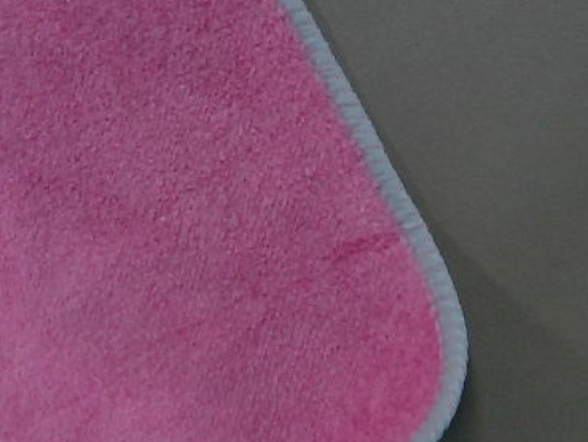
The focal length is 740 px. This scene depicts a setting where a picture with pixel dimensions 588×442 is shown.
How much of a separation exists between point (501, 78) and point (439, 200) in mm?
36

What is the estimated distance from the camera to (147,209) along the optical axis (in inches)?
8.53

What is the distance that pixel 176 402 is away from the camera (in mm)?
220

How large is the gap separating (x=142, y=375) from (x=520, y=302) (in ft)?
0.365

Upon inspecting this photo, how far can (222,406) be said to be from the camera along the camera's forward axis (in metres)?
0.216

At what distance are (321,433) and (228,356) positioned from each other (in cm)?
3.4

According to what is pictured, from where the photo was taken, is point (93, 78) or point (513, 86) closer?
point (513, 86)

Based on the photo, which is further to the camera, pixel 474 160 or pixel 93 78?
pixel 93 78

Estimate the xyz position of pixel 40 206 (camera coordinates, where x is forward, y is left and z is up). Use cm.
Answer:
(22.8, 7.8, 0.5)

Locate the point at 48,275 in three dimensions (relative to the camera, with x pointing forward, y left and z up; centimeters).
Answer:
(22.9, 7.6, -1.7)

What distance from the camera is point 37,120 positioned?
0.744 feet

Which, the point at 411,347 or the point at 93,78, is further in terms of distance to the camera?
the point at 93,78

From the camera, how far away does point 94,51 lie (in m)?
0.219

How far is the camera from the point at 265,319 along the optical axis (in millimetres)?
210

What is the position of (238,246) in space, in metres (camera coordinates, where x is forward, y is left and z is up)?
(0.210, 0.016, -0.007)

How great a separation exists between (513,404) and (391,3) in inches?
4.44

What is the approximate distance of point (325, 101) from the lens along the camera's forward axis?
0.656 ft

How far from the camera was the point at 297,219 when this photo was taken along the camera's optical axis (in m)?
0.205

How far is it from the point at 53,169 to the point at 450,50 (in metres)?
0.123

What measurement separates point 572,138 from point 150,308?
12.8cm

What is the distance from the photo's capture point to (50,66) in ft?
0.735
